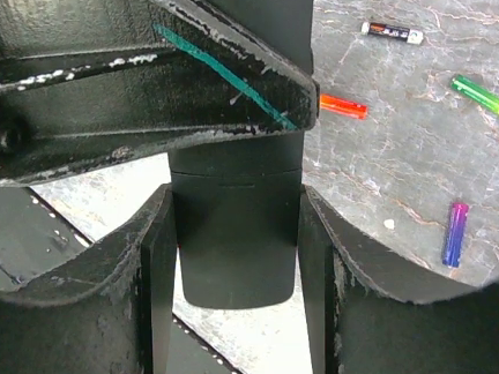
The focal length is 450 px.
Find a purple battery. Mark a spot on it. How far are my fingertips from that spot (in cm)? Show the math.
Where the fingertips would meet: at (237, 195), depth ≈ 14.9 cm
Purple battery: at (457, 217), depth ≈ 30.2 cm
Forward = object depth - fingertip depth = 30.2 - 14.9 = 15.3 cm
Right of the fingertips ≈ 14.6 cm
Down from the fingertips ≈ 3.4 cm
Total distance = sqrt(forward^2 + right^2 + down^2) = sqrt(15.3^2 + 14.6^2 + 3.4^2) = 21.4 cm
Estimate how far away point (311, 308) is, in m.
0.11
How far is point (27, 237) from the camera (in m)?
0.36
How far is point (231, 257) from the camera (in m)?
0.14
